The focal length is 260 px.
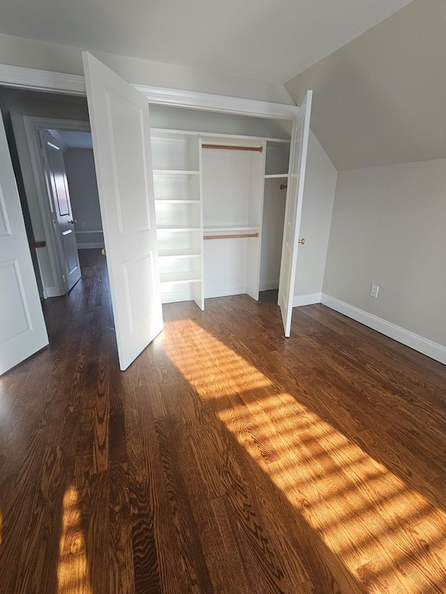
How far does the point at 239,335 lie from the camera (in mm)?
2631

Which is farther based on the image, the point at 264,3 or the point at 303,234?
the point at 303,234

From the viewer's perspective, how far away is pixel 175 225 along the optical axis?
3.11 meters

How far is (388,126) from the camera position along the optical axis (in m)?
2.10

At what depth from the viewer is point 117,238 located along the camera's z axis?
1.81 metres

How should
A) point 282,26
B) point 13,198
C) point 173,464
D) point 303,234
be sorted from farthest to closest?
point 303,234 > point 13,198 > point 282,26 > point 173,464

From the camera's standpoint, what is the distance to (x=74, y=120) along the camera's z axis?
2.90 meters

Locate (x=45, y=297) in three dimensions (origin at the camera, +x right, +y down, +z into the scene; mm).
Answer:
(-2365, -3, 3489)

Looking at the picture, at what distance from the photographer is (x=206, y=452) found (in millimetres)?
1456

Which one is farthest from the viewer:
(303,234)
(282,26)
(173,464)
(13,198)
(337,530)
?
(303,234)

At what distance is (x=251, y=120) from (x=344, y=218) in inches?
62.6

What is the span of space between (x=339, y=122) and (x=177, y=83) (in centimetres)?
149

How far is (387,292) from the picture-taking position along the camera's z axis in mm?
2597

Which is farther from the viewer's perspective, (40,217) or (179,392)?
(40,217)

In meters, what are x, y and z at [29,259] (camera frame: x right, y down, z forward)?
(-1.59, -0.31, 2.14)

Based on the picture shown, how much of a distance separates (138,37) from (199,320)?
2.40 meters

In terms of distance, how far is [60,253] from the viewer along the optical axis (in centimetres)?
351

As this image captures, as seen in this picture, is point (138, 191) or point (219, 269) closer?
point (138, 191)

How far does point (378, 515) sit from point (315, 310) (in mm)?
2229

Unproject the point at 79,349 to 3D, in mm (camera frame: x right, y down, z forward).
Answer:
(-1296, 464, 2383)

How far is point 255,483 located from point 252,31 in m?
2.69

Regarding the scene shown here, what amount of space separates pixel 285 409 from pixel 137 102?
8.10ft

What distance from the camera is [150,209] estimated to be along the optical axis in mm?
2267
